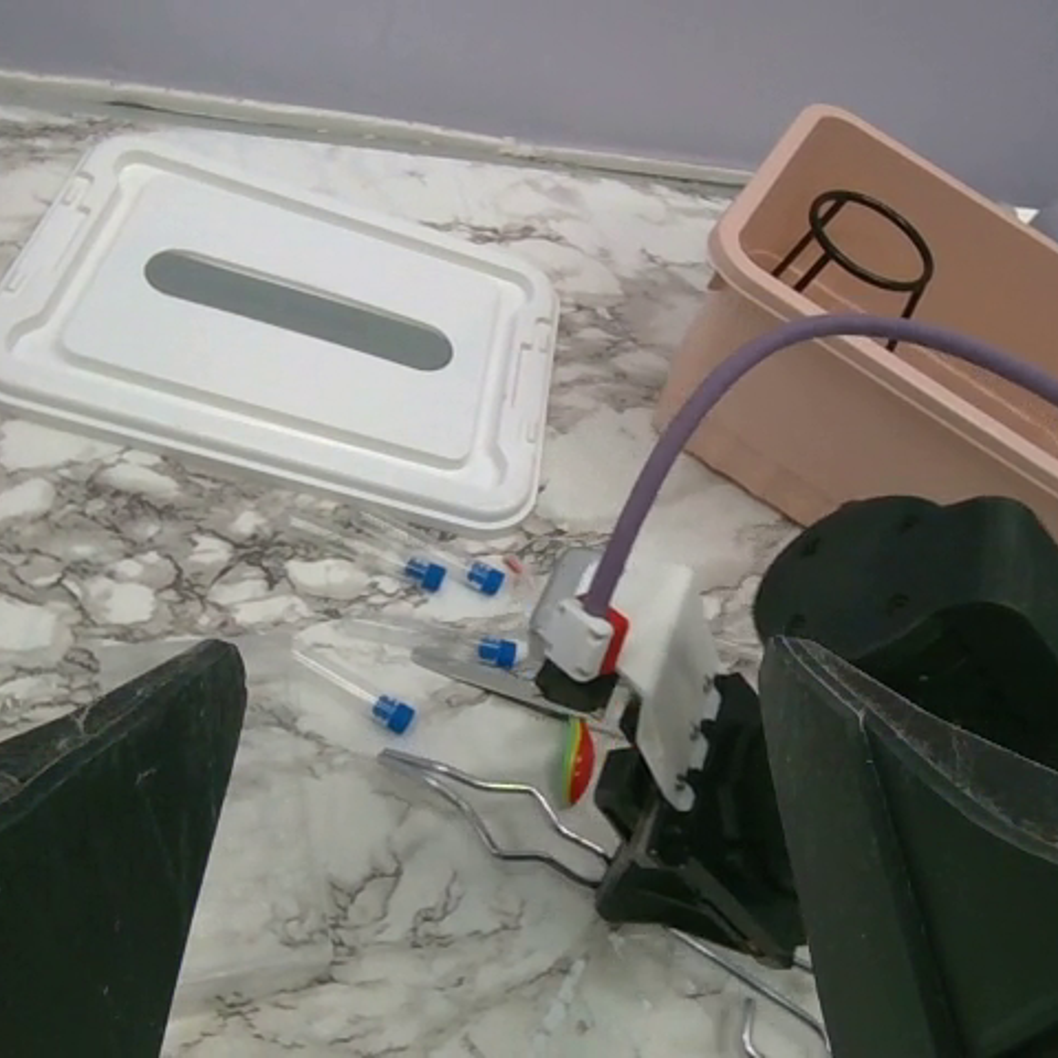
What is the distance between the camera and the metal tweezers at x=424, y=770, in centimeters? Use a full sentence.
The estimated depth of the metal tweezers at x=424, y=770 from the camera is 42.8 cm.

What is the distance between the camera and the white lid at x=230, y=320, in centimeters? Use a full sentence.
The estimated depth of the white lid at x=230, y=320 from the camera is 51.1 cm.

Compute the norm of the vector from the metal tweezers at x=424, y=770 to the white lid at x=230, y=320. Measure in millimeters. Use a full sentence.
The direct distance between the metal tweezers at x=424, y=770 and the white lid at x=230, y=320 works out to 263 mm.

